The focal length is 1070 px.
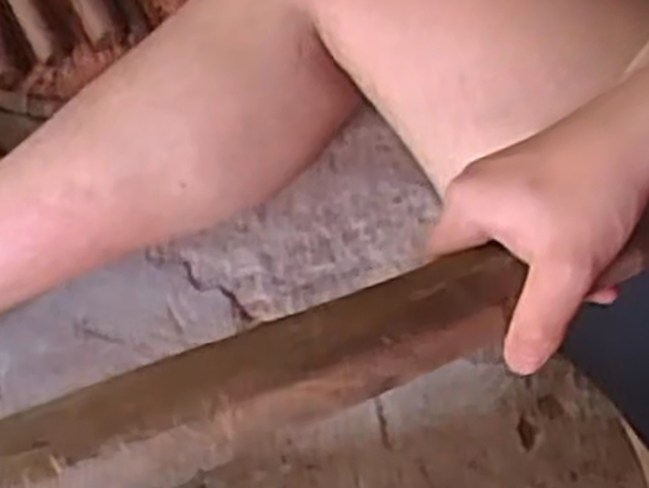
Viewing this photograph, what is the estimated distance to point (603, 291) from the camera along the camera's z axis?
479mm

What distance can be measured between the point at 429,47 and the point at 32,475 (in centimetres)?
37.2

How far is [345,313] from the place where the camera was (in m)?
0.450

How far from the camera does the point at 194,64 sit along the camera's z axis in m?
0.675

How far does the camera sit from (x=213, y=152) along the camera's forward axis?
685mm

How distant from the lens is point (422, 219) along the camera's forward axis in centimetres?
78.7

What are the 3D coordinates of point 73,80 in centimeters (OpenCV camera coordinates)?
(-19.7, -12.8, 83.9)

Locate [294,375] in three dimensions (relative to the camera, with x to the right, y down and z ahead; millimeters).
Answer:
(-12, 52, 422)

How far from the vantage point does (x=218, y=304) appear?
2.593ft

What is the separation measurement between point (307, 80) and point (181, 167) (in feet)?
0.325

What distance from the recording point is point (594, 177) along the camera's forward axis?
440 mm

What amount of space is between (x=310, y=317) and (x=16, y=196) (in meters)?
0.322

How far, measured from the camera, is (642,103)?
0.444 m

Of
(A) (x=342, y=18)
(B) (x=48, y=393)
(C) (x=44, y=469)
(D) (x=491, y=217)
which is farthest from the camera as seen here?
(B) (x=48, y=393)

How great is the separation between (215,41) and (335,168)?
0.553 feet

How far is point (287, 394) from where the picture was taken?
42.1 cm

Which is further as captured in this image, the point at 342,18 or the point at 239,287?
the point at 239,287

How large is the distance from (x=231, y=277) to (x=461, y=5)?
26.8cm

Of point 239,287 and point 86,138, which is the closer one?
point 86,138

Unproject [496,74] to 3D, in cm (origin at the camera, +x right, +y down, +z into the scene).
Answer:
(10.2, -10.0, 63.7)

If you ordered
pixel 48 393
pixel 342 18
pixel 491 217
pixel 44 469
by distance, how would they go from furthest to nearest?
pixel 48 393 → pixel 342 18 → pixel 491 217 → pixel 44 469

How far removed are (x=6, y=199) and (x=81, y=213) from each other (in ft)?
0.173

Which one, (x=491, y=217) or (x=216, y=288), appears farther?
(x=216, y=288)
